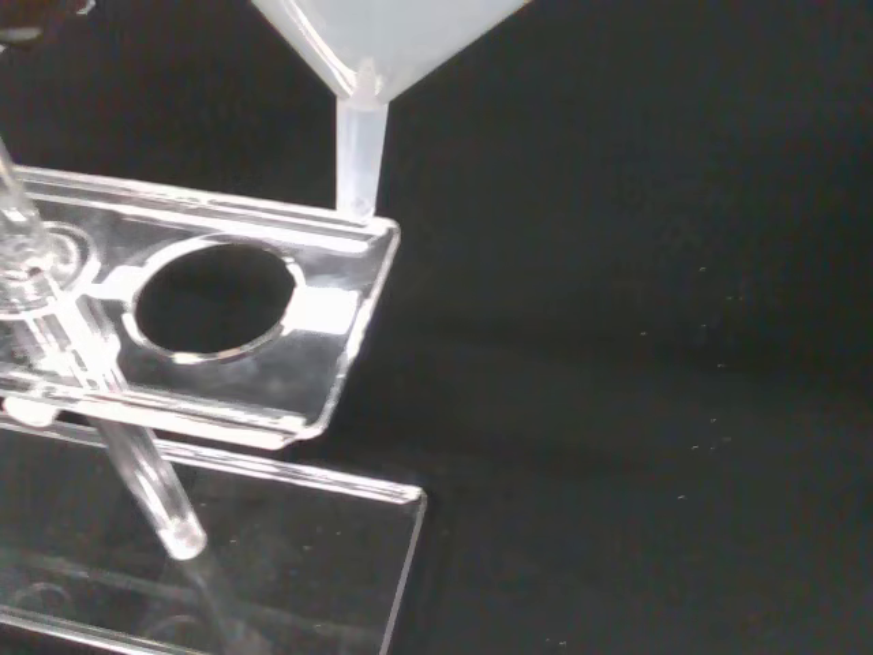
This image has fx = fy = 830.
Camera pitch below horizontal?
50°.

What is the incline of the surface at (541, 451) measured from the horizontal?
0°.

